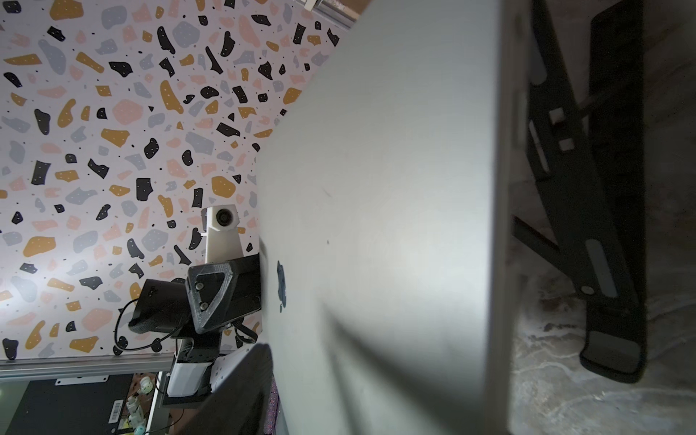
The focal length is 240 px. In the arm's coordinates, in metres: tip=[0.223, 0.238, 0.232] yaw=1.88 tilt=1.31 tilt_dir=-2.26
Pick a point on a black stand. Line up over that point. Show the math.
Black stand: at (585, 168)
Going straight down, the gripper lands at: (600, 356)
Offset right in the picture ≈ 0.057 m, after correcting for the viewing angle (in raw pixels, the point is left of the landing spot)
Offset up in the picture ≈ 0.091 m
Picture right, in the arm's axes = (cos(yaw), sin(yaw)) = (cos(1.88), sin(1.88)) = (-0.304, 0.953)
Picture up, in the arm's axes = (-sin(yaw), cos(yaw)) = (-0.953, -0.304)
Move = offset right × picture right + offset up × picture up = 0.057 × (-0.304, 0.953) + 0.091 × (-0.953, -0.304) = (-0.104, 0.027) m
Goal = tip + move = (0.223, 0.238) + (-0.104, 0.027) = (0.119, 0.265) m
Distance to move = √((-0.104)² + 0.027²) = 0.107 m
Lined up already (within 0.02 m)? 0.107 ≥ 0.02, so no
